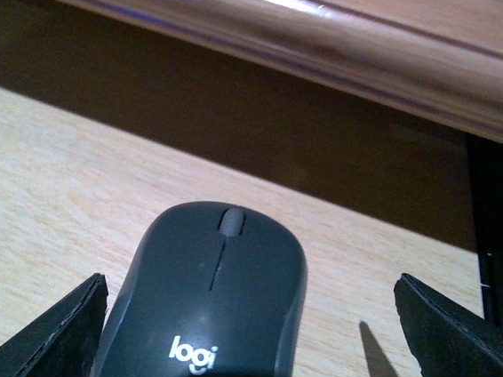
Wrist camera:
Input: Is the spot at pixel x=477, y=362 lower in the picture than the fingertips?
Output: yes
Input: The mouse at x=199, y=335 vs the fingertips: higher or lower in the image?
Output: lower
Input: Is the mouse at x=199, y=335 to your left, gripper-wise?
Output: yes
